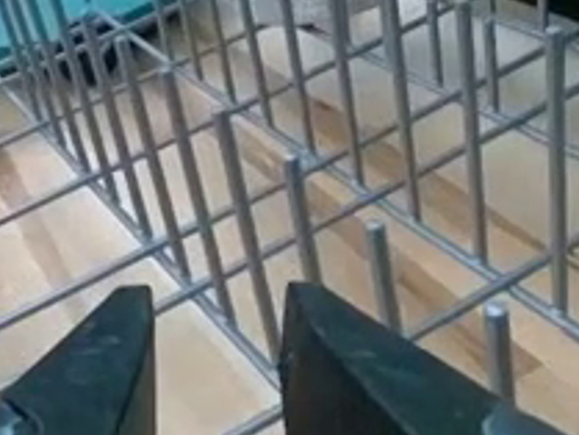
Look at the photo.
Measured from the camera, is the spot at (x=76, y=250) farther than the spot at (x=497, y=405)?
Yes
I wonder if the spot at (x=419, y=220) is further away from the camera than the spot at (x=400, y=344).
Yes
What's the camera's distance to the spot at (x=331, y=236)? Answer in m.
0.401 m
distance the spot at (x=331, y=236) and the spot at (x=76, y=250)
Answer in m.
0.120 m
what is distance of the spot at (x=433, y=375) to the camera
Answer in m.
0.084 m
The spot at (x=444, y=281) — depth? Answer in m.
0.367 m
